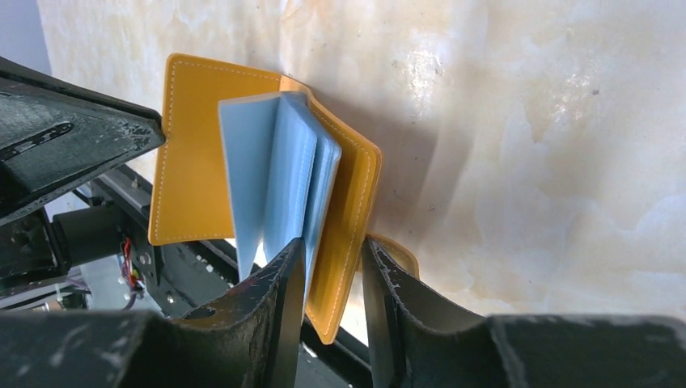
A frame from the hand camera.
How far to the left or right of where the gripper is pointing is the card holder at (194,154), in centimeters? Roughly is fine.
About 7 cm left.
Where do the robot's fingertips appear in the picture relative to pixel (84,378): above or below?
The robot's fingertips appear above pixel (84,378) in the picture.
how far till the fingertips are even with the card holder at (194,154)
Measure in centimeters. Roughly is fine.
5 cm more.
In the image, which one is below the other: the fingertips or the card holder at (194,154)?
In the image, the fingertips are below the card holder at (194,154).
